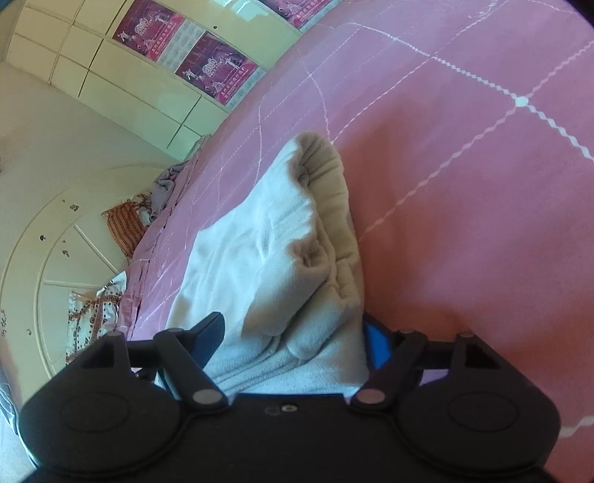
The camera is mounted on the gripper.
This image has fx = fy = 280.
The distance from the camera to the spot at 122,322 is 82.7 cm.
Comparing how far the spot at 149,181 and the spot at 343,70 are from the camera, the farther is the spot at 149,181.
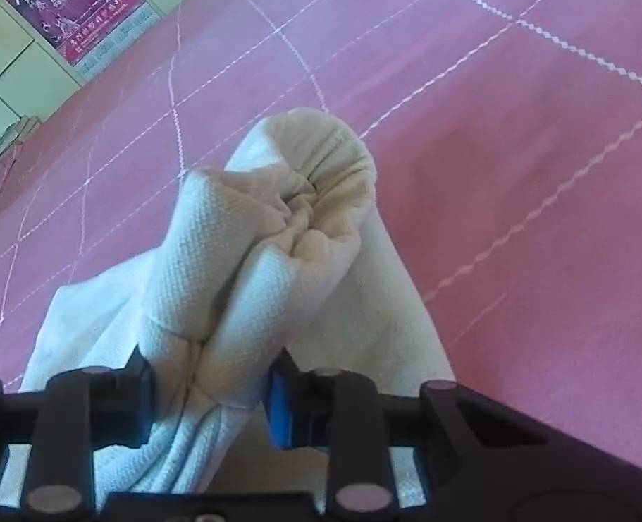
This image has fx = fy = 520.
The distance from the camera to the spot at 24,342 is 45.8 cm.
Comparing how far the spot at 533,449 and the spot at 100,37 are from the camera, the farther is the spot at 100,37.
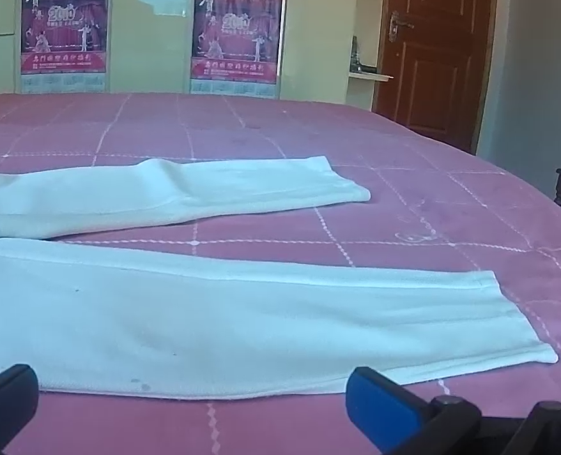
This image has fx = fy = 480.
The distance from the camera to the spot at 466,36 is 279.2 cm.
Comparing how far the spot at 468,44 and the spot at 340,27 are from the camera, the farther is the spot at 468,44.
